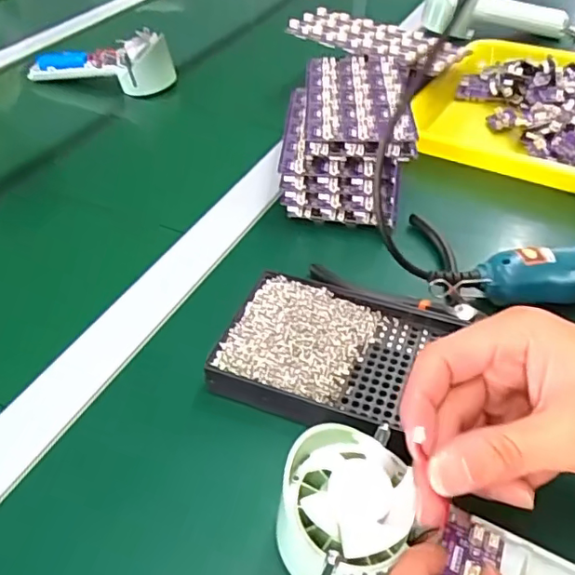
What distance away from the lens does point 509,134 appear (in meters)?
0.53

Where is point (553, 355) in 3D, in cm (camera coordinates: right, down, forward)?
(10.8, 2.8, 22.9)

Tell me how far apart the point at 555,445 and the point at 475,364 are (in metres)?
0.04

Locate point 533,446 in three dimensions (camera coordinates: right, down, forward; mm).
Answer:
(95, 61, 217)

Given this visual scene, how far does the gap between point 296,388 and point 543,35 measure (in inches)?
24.63

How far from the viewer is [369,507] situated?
0.23m

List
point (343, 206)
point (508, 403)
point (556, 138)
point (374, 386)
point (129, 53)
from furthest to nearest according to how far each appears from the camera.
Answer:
1. point (129, 53)
2. point (556, 138)
3. point (343, 206)
4. point (374, 386)
5. point (508, 403)

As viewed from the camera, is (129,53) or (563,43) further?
(563,43)

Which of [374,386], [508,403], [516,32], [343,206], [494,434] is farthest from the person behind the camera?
[516,32]

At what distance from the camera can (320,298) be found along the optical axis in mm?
354

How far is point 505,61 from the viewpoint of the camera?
0.61m

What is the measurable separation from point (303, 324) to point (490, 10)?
1.797 ft

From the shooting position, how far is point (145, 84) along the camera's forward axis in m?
0.62

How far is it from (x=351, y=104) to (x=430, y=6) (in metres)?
0.36

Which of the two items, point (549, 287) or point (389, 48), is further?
point (389, 48)

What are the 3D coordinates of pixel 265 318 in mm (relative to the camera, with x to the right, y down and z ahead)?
(-13, 19, 339)

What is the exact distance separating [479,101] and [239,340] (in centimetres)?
41.1

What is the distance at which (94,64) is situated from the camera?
2.081 ft

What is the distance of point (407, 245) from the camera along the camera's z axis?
0.44 metres

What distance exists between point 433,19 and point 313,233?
0.43 metres

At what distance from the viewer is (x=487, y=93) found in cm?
58.5

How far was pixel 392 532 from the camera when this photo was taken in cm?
22.3

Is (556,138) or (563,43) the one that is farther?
(563,43)
